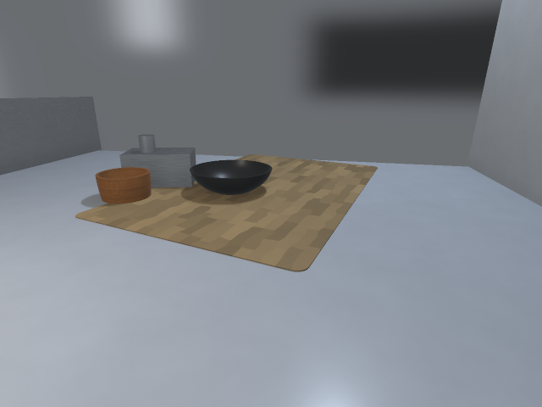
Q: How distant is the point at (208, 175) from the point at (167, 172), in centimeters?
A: 8.3
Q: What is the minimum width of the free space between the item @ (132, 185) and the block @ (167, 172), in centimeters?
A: 0.7
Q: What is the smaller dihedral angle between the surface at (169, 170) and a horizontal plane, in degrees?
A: 90
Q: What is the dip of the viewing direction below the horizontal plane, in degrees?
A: 19
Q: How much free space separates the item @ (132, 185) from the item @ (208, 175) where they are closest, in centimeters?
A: 7.2
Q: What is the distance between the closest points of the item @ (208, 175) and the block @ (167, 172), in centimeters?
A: 0.5
